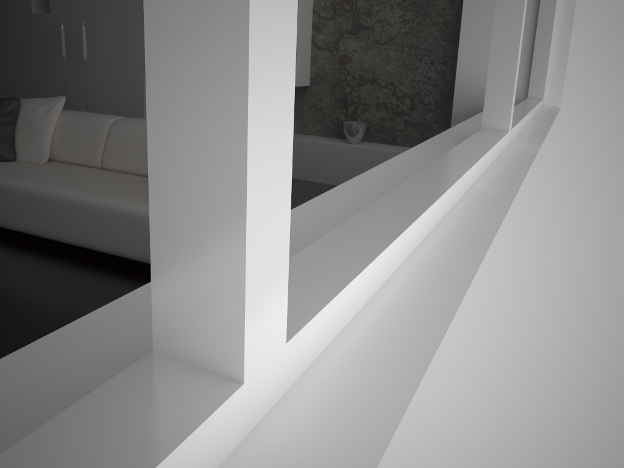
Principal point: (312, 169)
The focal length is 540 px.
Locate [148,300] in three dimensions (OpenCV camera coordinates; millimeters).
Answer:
(-236, 189, 775)

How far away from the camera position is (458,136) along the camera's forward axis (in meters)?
2.42

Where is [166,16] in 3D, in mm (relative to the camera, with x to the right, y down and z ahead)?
(-125, -132, 461)

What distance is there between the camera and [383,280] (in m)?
0.86

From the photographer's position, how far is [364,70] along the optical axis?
492 cm

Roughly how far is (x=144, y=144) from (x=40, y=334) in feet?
4.93

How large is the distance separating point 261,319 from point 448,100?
4.37 m

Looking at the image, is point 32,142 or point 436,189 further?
point 32,142

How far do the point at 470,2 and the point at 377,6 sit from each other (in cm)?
90

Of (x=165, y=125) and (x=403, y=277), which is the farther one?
(x=403, y=277)

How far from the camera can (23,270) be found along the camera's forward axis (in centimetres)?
288

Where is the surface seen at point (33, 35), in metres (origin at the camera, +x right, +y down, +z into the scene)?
(-3.33, -1.61, 6.41)

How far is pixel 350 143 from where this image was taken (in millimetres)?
4911

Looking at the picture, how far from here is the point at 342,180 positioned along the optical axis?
4.92 metres

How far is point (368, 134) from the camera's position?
5.02 m

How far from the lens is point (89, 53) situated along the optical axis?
605 centimetres

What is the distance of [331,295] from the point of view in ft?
2.24

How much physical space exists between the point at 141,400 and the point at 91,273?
105 inches

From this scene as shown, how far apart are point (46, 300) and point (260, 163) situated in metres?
2.52

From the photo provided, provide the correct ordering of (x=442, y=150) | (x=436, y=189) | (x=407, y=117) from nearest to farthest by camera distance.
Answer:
(x=436, y=189) < (x=442, y=150) < (x=407, y=117)

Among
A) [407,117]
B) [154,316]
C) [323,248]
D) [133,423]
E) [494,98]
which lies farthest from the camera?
[407,117]

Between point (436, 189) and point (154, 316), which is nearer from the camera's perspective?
point (154, 316)

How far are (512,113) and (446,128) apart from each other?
249 centimetres
